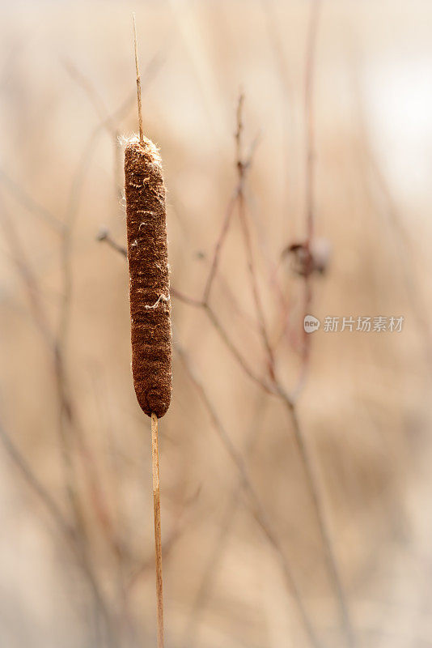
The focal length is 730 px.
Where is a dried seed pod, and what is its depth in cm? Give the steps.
Pixel: (149, 276)
Opposite edges: (144, 138), (158, 417)
Size in pixels = √((158 - 144)² + (417 - 138)²) = 279 px
Real size ≈ 16.0 cm
Depth = focal length × real size / size in pixels = 730 × 16.0 / 279 = 41.9 cm
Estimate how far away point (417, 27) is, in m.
0.515
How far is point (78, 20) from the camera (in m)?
0.514
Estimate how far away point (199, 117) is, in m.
0.516
